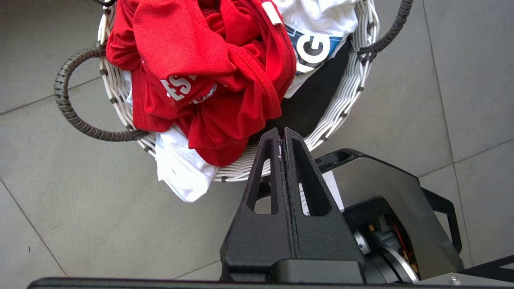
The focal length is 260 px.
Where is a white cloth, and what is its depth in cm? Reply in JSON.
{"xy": [186, 173], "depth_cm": 36.5}
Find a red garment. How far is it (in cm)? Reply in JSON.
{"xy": [213, 69], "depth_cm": 23.2}
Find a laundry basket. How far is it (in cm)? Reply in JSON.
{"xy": [233, 173], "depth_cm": 39.4}
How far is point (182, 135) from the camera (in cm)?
34.8
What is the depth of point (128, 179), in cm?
69.5
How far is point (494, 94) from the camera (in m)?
0.765
